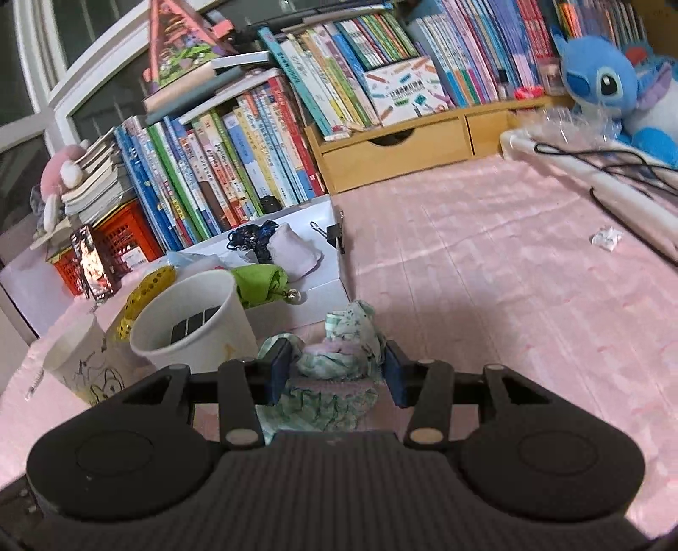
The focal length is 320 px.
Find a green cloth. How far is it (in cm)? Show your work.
Location: (262, 284)
Edges: (256, 264), (267, 302)
Apparent size = sqrt((267 - 256)**2 + (302 - 264)**2) = 40 px
Real size ~ 3.5 cm
Depth = focal length * real size / apparent size = 320 * 3.5 / 40 = 28.0 cm
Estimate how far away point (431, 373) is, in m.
0.09
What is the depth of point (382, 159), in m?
0.48
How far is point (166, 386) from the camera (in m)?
0.08
